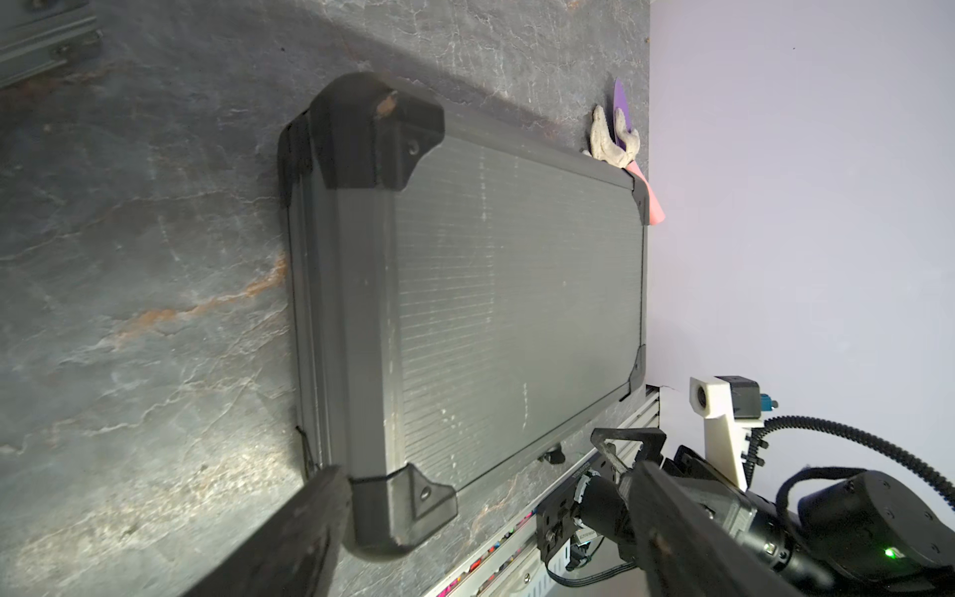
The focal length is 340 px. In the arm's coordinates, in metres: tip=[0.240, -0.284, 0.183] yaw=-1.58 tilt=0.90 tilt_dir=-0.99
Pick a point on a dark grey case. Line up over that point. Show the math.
Dark grey case: pixel (469, 237)
Going straight down, the gripper lands at: (364, 417)
Error right in the picture ≈ 0.054 m
Error up in the picture ≈ 0.077 m
Picture right, in the arm's axes = (cos(yaw), sin(yaw)) = (cos(-1.58), sin(-1.58)) = (-0.009, -1.000)
Picture up, in the arm's axes = (-sin(yaw), cos(yaw)) = (1.000, -0.009)
Move = error right × picture right + error up × picture up = 0.054 × (-0.009, -1.000) + 0.077 × (1.000, -0.009) = (0.077, -0.055) m
Goal = tip + move = (0.240, -0.284) + (0.077, -0.055) = (0.317, -0.339) m
Length of the move = √(0.077² + (-0.055)²) = 0.095 m
Lined up before moving (within 0.02 m)? 0.095 ≥ 0.02, so no
